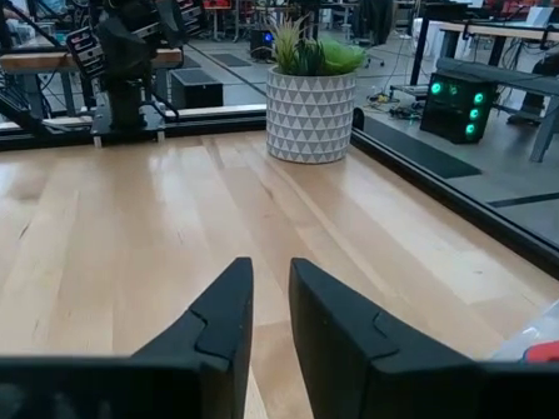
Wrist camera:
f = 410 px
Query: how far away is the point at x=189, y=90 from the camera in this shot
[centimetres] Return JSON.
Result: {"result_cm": 220}
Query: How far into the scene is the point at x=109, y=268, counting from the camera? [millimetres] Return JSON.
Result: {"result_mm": 359}
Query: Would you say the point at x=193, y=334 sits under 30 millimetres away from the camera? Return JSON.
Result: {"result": false}
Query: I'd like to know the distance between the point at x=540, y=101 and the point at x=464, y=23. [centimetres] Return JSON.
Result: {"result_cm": 73}
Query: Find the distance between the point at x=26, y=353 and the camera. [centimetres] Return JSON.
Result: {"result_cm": 26}
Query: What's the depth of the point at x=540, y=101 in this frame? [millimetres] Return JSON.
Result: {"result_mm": 2833}
